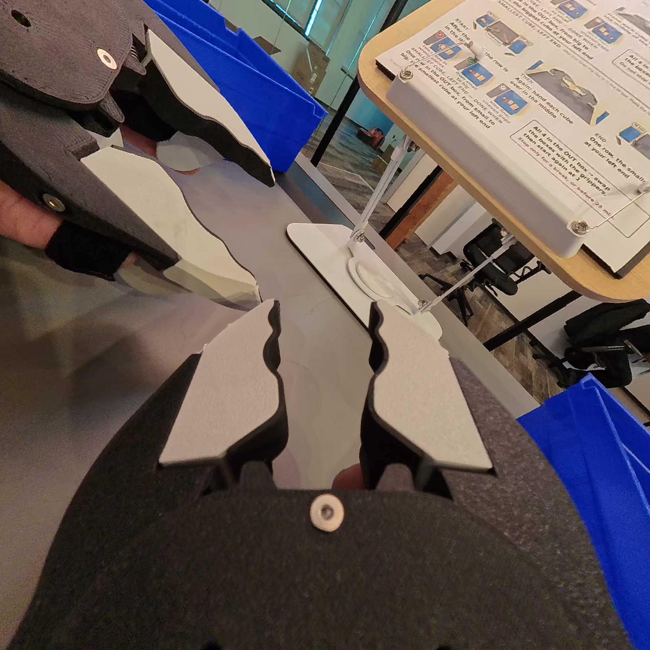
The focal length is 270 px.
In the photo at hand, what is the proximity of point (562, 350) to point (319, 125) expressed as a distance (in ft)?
16.401

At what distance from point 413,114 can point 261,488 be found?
0.306 metres

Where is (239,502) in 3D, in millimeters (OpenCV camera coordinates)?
(-16, 33, 50)

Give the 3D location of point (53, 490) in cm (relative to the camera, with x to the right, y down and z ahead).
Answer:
(-10.2, 6.2, 10.3)

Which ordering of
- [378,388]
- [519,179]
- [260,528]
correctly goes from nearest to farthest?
1. [260,528]
2. [378,388]
3. [519,179]

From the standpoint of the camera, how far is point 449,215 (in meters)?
3.532

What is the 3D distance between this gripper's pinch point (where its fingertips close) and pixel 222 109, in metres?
0.123

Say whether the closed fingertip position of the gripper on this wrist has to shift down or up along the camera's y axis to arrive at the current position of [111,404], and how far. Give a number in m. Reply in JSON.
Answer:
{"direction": "down", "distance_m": 0.048}

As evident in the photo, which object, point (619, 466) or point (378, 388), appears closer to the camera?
point (378, 388)

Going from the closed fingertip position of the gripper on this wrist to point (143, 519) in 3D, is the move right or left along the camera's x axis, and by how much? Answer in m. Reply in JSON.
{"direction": "left", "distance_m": 0.035}

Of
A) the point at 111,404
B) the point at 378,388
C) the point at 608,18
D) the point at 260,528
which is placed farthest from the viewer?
the point at 608,18

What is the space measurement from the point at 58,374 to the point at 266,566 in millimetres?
140

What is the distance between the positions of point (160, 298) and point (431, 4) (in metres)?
0.395

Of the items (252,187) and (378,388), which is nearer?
(378,388)

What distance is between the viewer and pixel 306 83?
480.6 cm

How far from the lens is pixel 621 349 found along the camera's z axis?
111.33 inches

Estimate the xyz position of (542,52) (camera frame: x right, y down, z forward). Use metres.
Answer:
(0.208, -0.261, 0.261)

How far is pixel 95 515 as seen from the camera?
0.052m

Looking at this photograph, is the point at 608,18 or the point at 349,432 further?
the point at 608,18

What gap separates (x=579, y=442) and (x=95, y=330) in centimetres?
34.5

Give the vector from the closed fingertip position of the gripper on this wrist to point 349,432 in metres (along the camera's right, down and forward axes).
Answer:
(0.017, 0.088, 0.054)

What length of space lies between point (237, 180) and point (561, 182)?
0.329m

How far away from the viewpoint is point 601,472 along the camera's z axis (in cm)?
18.1

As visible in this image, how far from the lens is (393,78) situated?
0.259 m

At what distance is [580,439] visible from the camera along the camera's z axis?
0.219 meters

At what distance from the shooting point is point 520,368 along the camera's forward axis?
2859 millimetres

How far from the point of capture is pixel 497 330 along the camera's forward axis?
3242 mm
